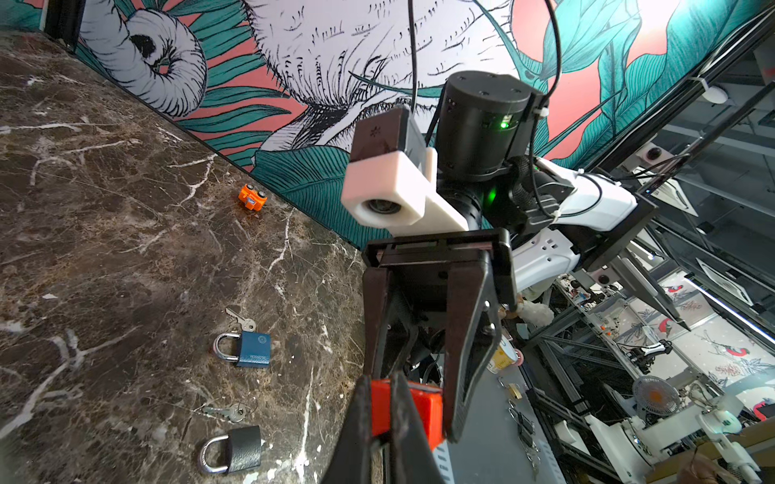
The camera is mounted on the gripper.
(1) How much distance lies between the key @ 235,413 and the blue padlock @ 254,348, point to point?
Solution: distance from the key @ 235,413 to the blue padlock @ 254,348 is roughly 6.2 centimeters
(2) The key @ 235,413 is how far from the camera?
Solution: The estimated depth of the key @ 235,413 from the camera is 27.4 centimeters.
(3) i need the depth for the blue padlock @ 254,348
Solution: The camera is separated from the blue padlock @ 254,348 by 31.7 centimeters.
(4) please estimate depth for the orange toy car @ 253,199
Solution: The range from the camera to the orange toy car @ 253,199 is 48.3 centimeters.
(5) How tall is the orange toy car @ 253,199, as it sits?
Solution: The orange toy car @ 253,199 rises 2.8 centimeters from the table.
